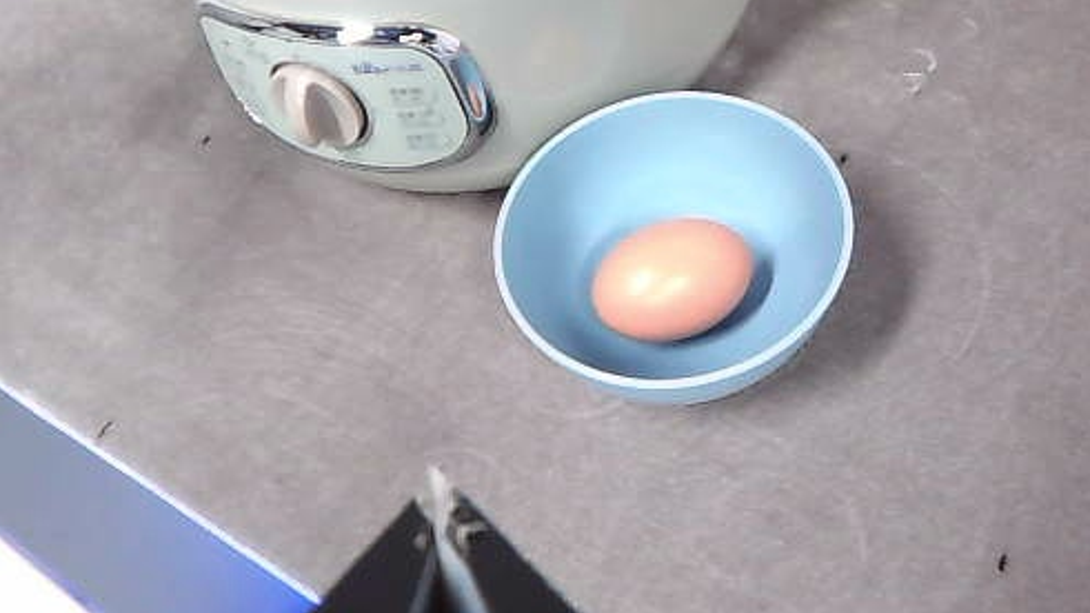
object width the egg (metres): 0.06
